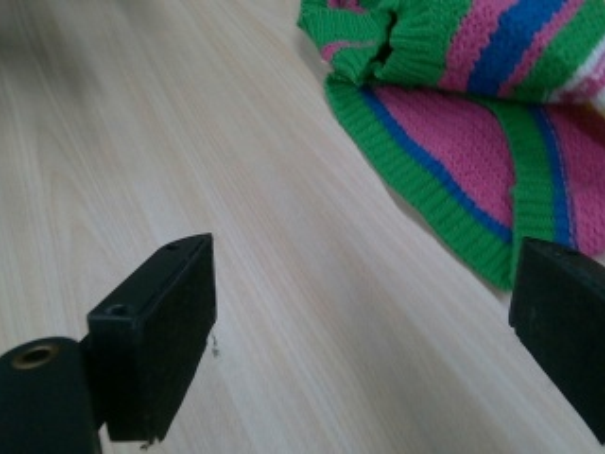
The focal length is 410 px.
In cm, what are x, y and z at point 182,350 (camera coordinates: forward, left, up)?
(7.8, 2.2, -2.3)

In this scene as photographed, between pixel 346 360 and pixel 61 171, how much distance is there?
199mm

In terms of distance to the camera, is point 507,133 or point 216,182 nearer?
point 507,133

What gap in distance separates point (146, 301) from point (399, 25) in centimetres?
16.1

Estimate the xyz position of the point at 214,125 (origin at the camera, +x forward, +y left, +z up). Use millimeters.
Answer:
(237, 50, 58)

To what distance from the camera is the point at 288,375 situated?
173 mm

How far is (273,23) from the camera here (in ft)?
0.85

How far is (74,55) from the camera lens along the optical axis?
289 mm

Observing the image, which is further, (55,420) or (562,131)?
(562,131)

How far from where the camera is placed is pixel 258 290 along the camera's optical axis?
7.53 inches

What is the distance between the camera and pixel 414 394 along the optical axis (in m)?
0.16

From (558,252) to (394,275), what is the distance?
99 millimetres

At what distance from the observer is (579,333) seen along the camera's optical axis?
7.3 cm

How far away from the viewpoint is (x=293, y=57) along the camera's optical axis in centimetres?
24.4

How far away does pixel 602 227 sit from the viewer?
0.16 metres

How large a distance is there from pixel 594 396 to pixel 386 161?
0.476 ft

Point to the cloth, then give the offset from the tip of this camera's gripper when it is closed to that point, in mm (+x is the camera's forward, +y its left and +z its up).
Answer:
(500,142), offset (76, -78, 46)

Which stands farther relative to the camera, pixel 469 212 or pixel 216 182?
pixel 216 182
